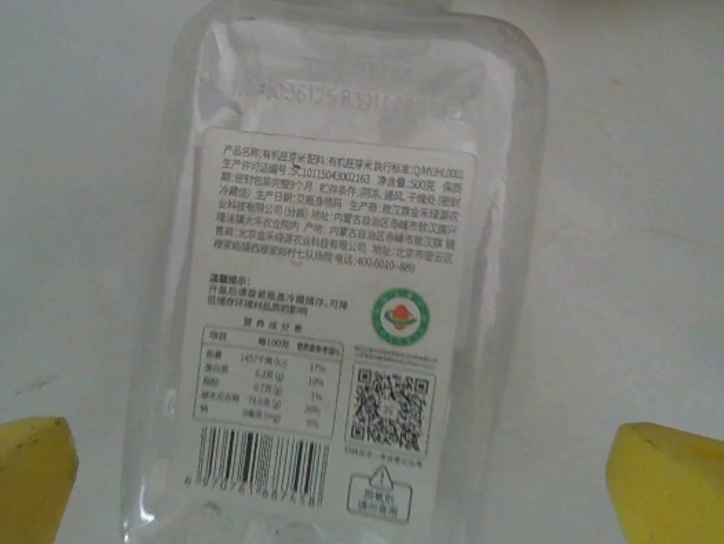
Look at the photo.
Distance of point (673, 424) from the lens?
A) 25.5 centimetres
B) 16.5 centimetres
B

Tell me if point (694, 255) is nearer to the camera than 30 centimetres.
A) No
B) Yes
B

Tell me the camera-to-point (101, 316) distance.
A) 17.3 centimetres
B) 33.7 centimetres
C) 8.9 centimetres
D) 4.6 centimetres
A

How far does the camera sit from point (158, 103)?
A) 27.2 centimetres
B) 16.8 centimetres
B

